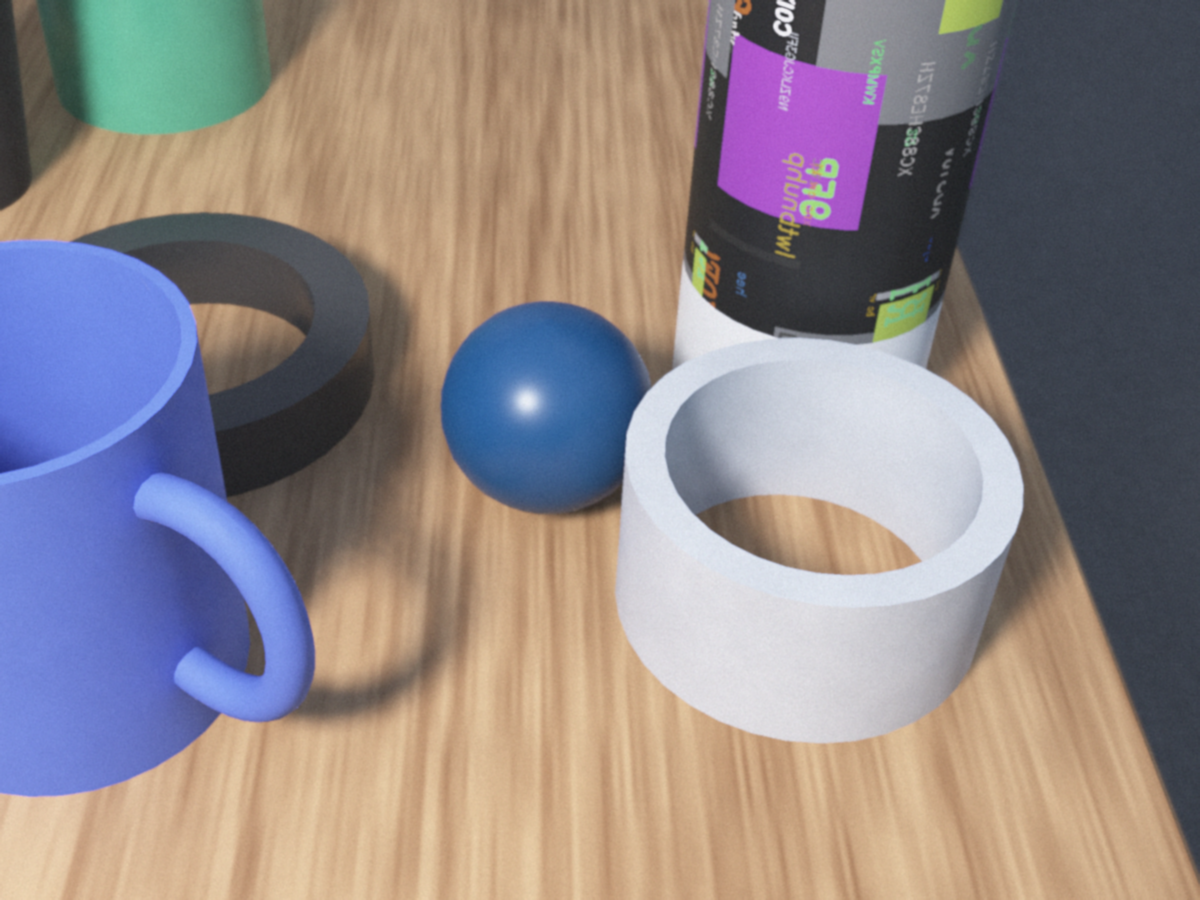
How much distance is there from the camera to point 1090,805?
13.21 inches

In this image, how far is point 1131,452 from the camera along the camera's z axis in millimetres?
1372

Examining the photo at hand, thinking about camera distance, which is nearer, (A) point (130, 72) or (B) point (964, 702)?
(B) point (964, 702)

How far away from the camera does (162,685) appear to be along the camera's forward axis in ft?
1.046

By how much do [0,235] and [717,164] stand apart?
0.831 feet

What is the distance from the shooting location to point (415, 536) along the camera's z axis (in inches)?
15.36

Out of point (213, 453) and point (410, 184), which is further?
point (410, 184)

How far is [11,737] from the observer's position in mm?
310

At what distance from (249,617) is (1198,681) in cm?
99.2

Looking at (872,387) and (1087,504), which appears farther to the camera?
(1087,504)

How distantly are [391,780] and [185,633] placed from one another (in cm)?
5.7

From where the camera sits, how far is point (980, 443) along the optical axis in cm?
35.5

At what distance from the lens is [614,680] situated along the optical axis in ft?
1.170

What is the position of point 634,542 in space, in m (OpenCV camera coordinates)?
(0.008, 0.022, 0.345)

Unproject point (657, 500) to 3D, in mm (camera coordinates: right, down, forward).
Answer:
(13, 12, 335)

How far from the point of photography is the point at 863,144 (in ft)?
1.159

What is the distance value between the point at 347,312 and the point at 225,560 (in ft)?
0.513

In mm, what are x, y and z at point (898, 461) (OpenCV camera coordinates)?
(79, 3, 385)

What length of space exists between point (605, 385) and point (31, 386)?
0.137 m

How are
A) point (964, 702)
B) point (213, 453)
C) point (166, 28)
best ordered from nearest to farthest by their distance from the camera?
point (213, 453) → point (964, 702) → point (166, 28)

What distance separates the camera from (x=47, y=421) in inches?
13.83

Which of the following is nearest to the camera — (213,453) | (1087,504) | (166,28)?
(213,453)

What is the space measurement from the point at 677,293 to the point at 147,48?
0.210m
